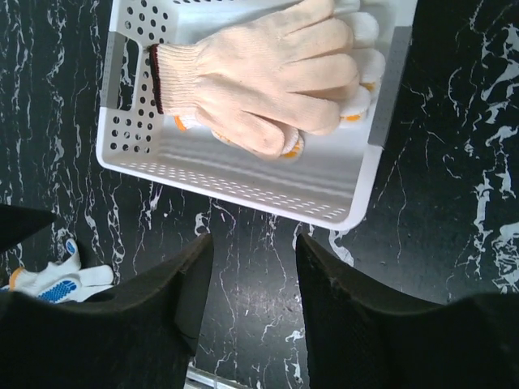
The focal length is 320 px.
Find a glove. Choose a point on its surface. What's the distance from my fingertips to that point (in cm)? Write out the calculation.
Where the fingertips would meet: pixel (254, 239), depth ≈ 14.9 cm
Glove: pixel (253, 76), depth ≈ 31.8 cm
Ahead = object depth - fingertip depth = 31.8 - 14.9 = 16.9 cm
Right of the fingertips ≈ -0.4 cm
Down from the fingertips ≈ -14.1 cm
Distance = √(ahead² + right² + down²) = √(16.9² + (-0.4)² + (-14.1)²) = 22.0 cm
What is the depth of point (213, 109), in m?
0.335
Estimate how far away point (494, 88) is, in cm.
25.3
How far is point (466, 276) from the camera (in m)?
0.267
